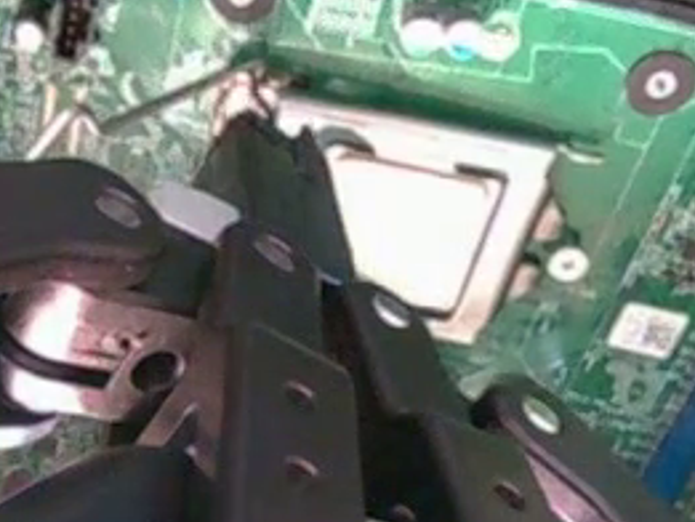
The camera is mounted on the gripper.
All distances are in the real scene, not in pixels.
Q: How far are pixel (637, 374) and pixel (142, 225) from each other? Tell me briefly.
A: Straight-line distance, pixel (637, 374) to pixel (142, 225): 5.9 inches.
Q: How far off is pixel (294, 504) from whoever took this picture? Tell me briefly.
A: In camera coordinates, pixel (294, 504) has a depth of 3.2 inches.
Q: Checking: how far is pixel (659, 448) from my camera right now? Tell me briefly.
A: The camera sees pixel (659, 448) at a depth of 9.6 inches.
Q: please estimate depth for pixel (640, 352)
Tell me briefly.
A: The z-distance from the camera to pixel (640, 352) is 9.1 inches.
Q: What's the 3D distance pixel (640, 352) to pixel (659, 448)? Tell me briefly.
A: Straight-line distance, pixel (640, 352) to pixel (659, 448): 1.1 inches.
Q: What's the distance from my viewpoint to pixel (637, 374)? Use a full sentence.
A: In this image, the depth of pixel (637, 374) is roughly 9.2 inches.
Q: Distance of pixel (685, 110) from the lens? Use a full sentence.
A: The distance between the camera and pixel (685, 110) comes out to 7.9 inches.
